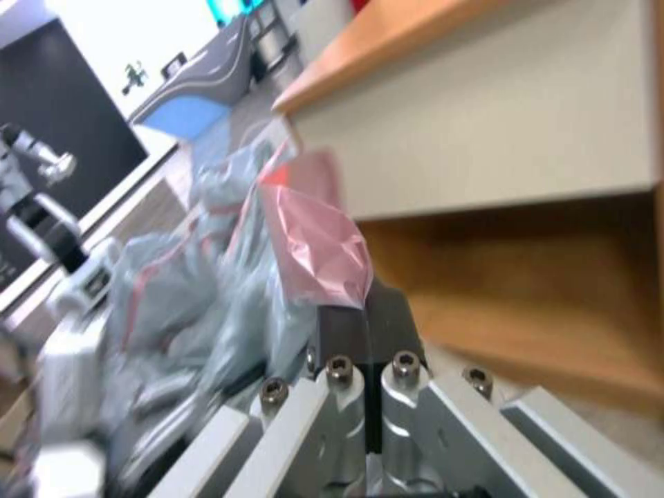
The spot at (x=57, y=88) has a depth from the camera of 556.2 cm.
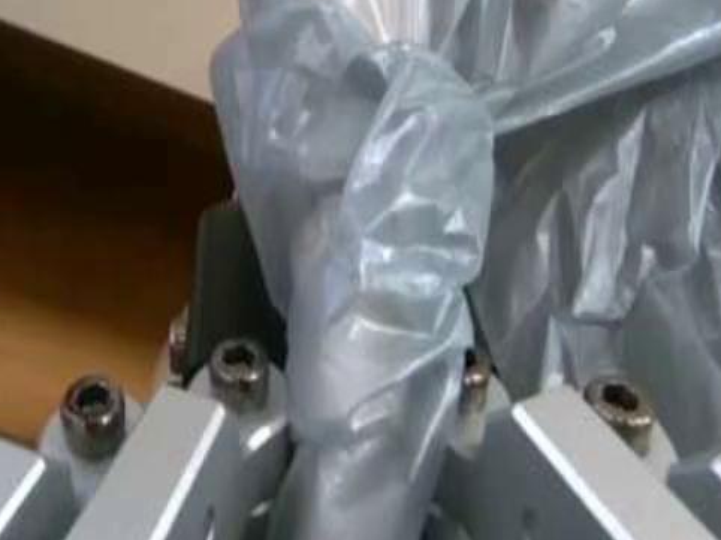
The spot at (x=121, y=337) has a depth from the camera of 50.6 cm.
